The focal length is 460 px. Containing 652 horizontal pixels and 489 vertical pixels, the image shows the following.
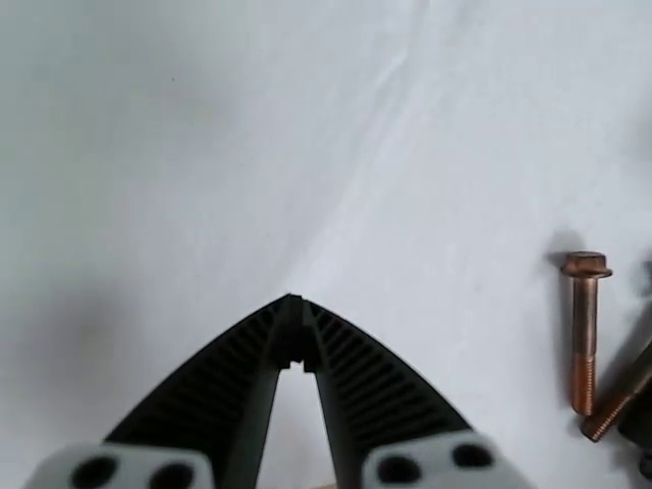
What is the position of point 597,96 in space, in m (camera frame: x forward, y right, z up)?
(0.209, 0.123, 0.067)

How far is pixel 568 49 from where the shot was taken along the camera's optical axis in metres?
0.21

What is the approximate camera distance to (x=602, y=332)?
0.22 meters

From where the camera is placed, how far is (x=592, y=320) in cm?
20.4

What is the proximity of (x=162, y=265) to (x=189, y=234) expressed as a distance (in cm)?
1.9

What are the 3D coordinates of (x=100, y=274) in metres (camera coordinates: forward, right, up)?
(0.213, -0.104, -0.014)

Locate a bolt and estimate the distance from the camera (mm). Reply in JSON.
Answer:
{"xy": [586, 330], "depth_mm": 205}

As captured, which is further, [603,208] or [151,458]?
[603,208]

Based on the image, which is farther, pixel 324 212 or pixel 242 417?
pixel 324 212

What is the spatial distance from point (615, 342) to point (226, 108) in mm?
210

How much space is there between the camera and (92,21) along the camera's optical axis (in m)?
0.20

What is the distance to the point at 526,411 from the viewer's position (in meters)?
0.22

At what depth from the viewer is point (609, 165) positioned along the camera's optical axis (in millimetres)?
212

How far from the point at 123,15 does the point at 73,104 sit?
4.5 centimetres

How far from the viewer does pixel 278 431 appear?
21.8 centimetres

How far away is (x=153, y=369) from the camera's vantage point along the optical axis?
216 millimetres

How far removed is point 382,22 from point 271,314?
0.488ft
